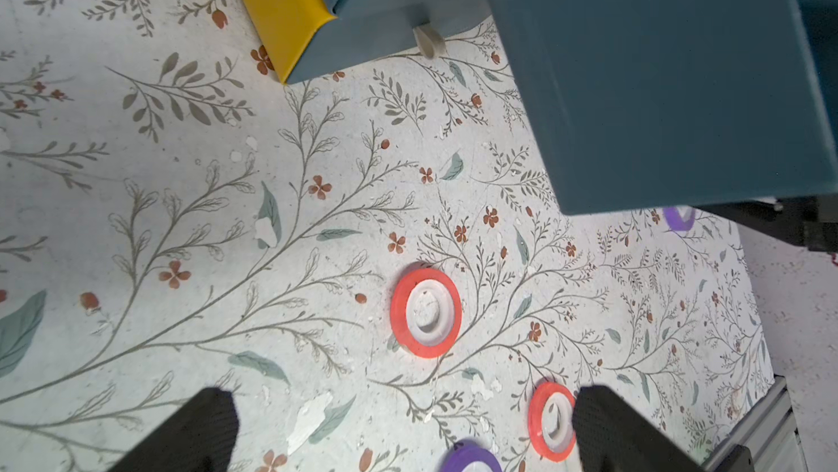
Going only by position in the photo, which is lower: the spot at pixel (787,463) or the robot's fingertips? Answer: The spot at pixel (787,463) is lower in the photo.
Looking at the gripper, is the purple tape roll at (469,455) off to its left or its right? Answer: right
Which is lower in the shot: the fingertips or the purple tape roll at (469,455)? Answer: The purple tape roll at (469,455) is lower in the shot.
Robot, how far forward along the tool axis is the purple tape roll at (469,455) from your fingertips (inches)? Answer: Looks like 3.6 inches.
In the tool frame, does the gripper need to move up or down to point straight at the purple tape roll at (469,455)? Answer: Move down.
